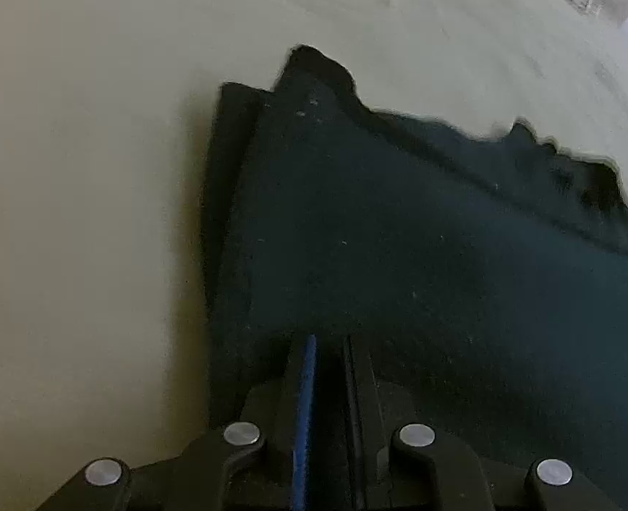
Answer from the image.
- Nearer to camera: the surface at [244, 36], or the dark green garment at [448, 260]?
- the dark green garment at [448, 260]
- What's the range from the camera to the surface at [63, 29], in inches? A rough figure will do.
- 7 inches
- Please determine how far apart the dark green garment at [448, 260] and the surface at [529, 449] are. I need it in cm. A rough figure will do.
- 8 centimeters
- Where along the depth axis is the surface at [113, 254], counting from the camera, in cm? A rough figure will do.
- 14 centimeters
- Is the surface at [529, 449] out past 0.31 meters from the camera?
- no
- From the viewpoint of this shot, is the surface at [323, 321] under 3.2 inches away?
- no
